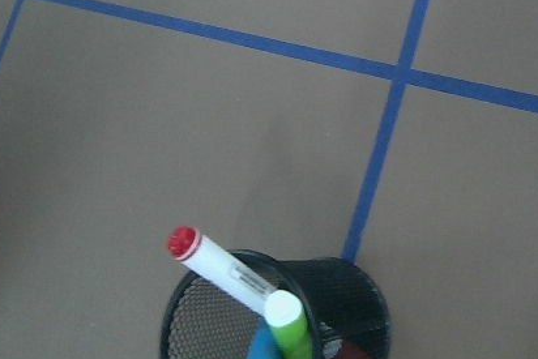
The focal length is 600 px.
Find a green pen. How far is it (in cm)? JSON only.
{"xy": [285, 316], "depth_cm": 25.8}
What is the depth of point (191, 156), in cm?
43.6
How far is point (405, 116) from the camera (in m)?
0.375
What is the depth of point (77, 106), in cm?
49.6
